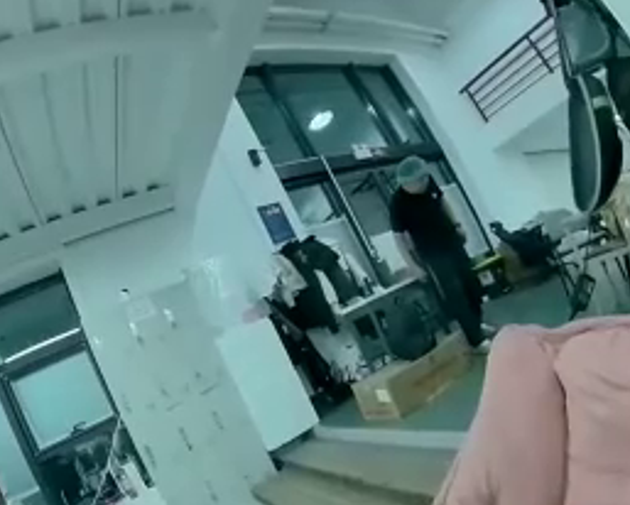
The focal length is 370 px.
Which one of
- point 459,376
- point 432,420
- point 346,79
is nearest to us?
point 432,420

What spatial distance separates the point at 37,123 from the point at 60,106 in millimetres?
181

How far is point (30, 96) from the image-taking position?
5.855 ft

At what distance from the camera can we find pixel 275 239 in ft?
12.79

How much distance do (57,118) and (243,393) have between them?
2357 millimetres

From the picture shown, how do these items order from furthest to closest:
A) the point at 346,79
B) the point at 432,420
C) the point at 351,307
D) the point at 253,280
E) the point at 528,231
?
the point at 346,79
the point at 528,231
the point at 253,280
the point at 351,307
the point at 432,420

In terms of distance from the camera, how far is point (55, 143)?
221.2 cm

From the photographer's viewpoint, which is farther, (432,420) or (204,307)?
(204,307)

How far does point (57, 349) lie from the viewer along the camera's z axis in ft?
9.41

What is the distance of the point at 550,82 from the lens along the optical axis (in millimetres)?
5262

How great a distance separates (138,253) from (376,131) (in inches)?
159.56

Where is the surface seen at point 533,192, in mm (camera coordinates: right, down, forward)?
(3543, -1105, 5861)

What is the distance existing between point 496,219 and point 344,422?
4302mm

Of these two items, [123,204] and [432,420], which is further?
[123,204]

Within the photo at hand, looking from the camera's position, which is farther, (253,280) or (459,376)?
(253,280)

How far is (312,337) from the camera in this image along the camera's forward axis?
341.8 centimetres

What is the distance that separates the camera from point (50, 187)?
8.349 feet

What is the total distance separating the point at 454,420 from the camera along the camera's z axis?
173.8 cm

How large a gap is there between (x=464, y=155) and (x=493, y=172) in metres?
0.57

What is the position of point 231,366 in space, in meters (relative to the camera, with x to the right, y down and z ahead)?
(-0.656, 0.884, 2.762)

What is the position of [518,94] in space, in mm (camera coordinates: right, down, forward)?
(3261, -2670, 5770)

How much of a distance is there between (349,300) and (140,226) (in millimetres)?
2089

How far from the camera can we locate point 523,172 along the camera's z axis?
237.34 inches
